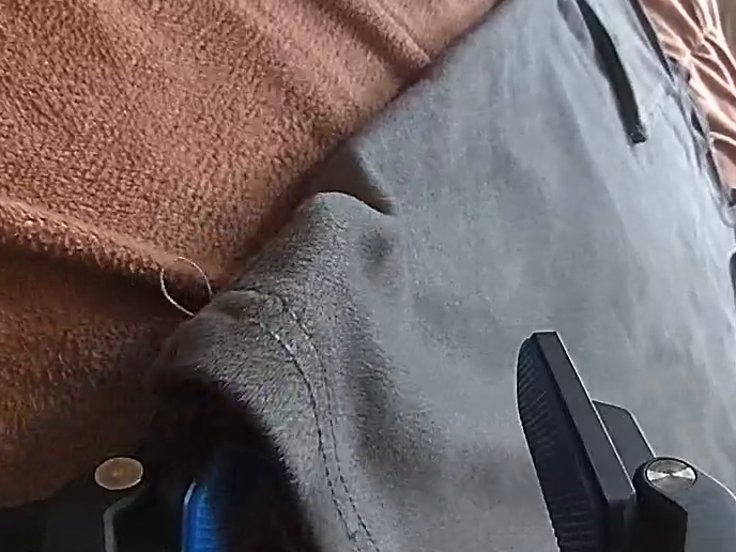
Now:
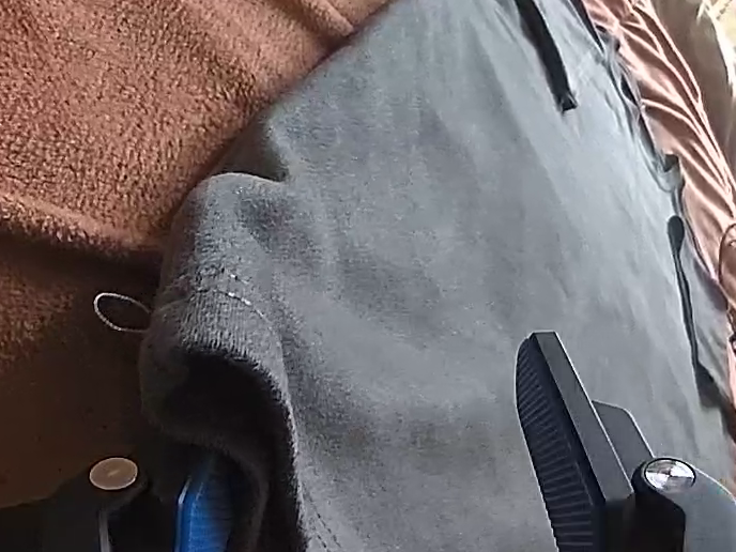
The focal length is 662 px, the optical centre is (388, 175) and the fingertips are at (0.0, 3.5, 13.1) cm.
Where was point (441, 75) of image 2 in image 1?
[515, 109]
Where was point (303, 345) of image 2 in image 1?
[379, 378]
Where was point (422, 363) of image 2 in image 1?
[485, 400]
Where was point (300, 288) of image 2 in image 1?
[380, 319]
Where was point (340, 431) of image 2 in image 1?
[411, 467]
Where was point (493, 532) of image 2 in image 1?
out of view
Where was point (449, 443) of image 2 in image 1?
[505, 480]
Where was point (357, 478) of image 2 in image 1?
[420, 512]
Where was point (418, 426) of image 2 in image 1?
[478, 461]
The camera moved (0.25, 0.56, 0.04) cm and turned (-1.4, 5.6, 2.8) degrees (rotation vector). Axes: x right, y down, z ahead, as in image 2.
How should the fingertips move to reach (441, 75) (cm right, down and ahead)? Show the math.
Match in image 1: (515, 109)
Lens distortion: small
Corrected for the turn = (515, 109) rotated by (1.4, -5.6, -2.8) degrees = (446, 89)
Disparity in y = 89 − 75 = 14 px
Pixels from centre = 89 − 175 = -86 px
Depth = (focal length × move down − pixels from centre × move ahead) ÷ disparity = (662 × 0.56 − (-86) × 0.04) ÷ 14 = (370.72 − (-3.44)) ÷ 14 = 374.16 ÷ 14 = 26.7 cm
Right of the camera = (x − centre x) × depth ÷ focal length = (441 − 388) × 26.7 ÷ 662 = 2.1 cm
Down from the camera = (y − centre y) × depth ÷ focal length = (75 − 175) × 26.7 ÷ 662 = -4.0 cm
From the fingertips = (right, down, depth) − fingertips = (2.1, -4.0, 26.7) − (0.0, 3.5, 13.1) = (2.1, -7.5, 13.6) cm
If I closed now, would that point be between the fingertips? no
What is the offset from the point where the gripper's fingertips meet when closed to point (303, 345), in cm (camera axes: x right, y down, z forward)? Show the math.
Match in image 1: (379, 378)
Lens distortion: too large to triangulate
Estimated depth ≈ 14.3 cm
Right of the camera = (x − centre x) × depth ÷ focal length = (303 − 388) × 14.3 ÷ 662 = -1.8 cm
Down from the camera = (y − centre y) × depth ÷ focal length = (345 − 175) × 14.3 ÷ 662 = 3.7 cm
From the fingertips = (right, down, depth) − fingertips = (-1.8, 3.7, 14.3) − (0.0, 3.5, 13.1) = (-1.8, 0.2, 1.2) cm
If I closed now, would that point be between the fingertips? maybe
